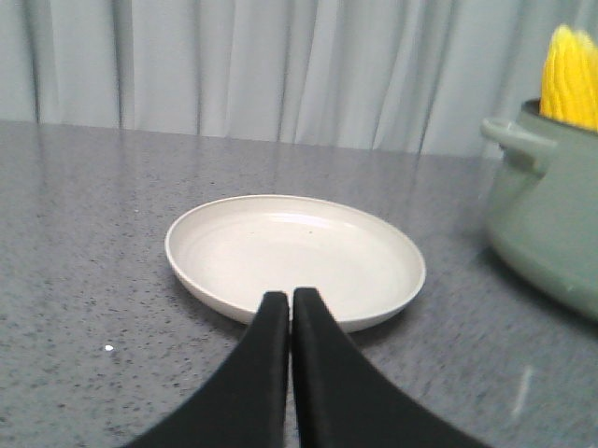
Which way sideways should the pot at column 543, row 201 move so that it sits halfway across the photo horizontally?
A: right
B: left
B: left
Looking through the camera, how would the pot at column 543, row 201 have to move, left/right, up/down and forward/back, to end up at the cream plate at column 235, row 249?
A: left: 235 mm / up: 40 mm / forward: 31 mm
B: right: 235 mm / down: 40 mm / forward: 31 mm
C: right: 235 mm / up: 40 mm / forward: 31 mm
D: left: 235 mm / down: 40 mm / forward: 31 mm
D: left: 235 mm / down: 40 mm / forward: 31 mm
